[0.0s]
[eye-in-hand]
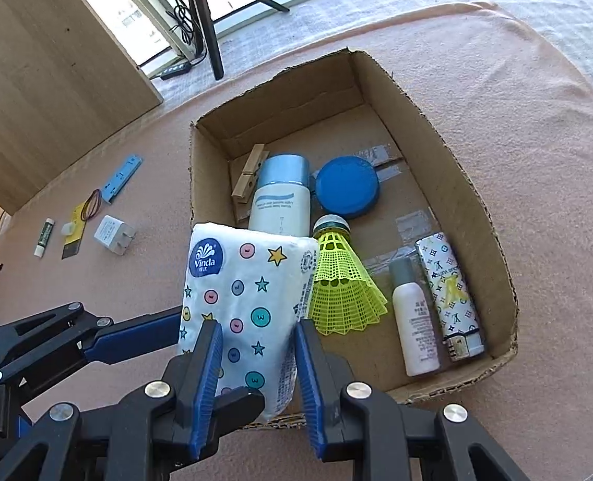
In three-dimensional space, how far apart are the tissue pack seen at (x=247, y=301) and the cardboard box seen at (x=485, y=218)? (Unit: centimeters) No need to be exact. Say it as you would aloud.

Thirteen centimetres

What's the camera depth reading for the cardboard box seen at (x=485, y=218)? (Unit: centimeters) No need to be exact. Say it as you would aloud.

Fifteen centimetres

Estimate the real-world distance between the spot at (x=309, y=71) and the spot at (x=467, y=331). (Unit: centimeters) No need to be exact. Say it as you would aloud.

Twenty-four centimetres

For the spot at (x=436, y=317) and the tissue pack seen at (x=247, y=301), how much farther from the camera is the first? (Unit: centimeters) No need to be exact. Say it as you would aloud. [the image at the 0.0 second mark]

Seven centimetres

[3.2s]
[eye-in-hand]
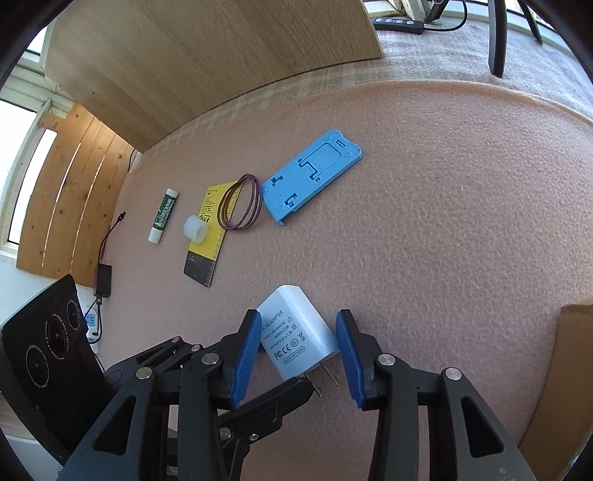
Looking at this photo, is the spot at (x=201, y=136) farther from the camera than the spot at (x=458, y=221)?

Yes

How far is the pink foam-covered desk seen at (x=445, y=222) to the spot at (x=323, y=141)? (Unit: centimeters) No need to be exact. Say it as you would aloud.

Ten centimetres

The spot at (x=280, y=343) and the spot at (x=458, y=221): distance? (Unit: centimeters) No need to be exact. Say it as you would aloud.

Twelve centimetres

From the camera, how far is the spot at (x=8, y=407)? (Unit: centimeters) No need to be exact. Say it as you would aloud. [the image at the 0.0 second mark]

Eight centimetres

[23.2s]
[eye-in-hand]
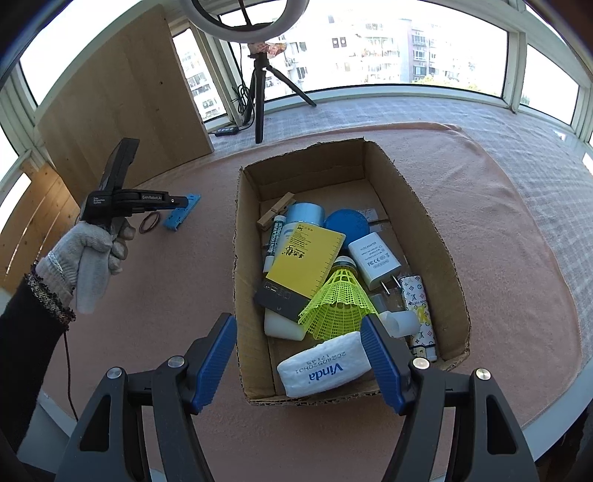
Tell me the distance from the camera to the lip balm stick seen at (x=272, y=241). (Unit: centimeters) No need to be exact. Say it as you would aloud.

Twenty-five centimetres

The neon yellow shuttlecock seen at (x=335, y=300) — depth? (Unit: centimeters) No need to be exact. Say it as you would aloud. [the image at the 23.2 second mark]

Seventeen centimetres

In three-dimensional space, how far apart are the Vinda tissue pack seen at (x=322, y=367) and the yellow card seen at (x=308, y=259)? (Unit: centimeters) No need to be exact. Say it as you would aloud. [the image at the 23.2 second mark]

Eleven centimetres

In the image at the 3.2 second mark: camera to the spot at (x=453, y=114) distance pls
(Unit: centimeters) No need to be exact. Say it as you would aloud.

Eleven centimetres

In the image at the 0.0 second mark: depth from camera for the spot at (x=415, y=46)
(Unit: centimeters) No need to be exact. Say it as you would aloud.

Thirty-one centimetres

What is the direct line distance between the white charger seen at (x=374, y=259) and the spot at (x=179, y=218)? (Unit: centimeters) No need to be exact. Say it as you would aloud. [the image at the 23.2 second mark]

Thirty centimetres

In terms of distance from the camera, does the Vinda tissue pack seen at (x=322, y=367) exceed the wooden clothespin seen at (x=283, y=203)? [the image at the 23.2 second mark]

No

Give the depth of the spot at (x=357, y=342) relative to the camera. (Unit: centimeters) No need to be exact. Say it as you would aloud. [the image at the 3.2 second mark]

Nine centimetres

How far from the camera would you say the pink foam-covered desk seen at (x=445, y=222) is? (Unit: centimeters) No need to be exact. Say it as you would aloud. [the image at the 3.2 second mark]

Eleven centimetres

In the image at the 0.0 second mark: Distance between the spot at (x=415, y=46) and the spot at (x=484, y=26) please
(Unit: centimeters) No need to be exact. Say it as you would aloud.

Eleven centimetres

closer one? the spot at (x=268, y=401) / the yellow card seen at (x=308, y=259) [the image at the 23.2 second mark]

The spot at (x=268, y=401)

